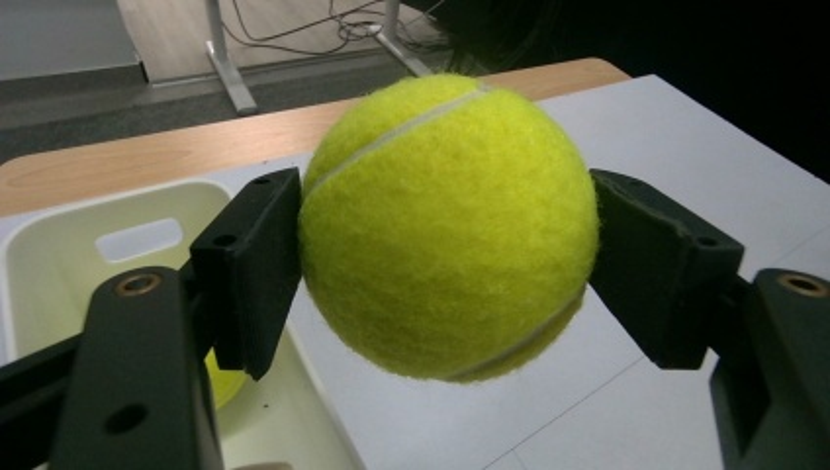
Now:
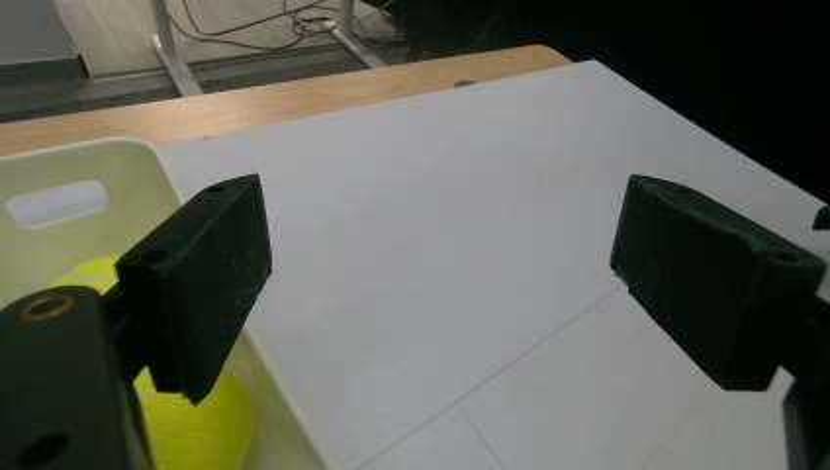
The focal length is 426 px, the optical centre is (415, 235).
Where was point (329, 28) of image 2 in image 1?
[374, 32]
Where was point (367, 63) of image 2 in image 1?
[410, 68]
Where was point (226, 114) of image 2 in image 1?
[282, 135]
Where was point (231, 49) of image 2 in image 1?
[280, 54]
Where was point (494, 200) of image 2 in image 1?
hidden
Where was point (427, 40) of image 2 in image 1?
[472, 44]
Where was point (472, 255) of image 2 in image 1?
hidden
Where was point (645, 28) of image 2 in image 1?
[705, 35]
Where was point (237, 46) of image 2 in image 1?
[286, 50]
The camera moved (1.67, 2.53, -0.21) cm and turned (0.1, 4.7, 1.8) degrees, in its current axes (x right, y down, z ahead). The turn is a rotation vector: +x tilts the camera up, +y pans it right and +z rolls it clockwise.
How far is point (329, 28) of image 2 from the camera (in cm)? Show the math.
Same point in image 1: (374, 32)
Lens distortion: small
Without the rotation = (374, 32) rotated by (-0.1, -4.7, -1.8) degrees = (332, 32)
Disparity in y = 32 − 28 = 4 px, too small to triangulate
Estimated depth ≈ 212.2 cm
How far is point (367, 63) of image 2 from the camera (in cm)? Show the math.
Same point in image 1: (410, 68)
Lens distortion: small
Without the rotation = (410, 68) rotated by (-0.1, -4.7, -1.8) degrees = (370, 69)
Disparity in y = 69 − 63 = 6 px, too small to triangulate
Estimated depth ≈ 194.1 cm
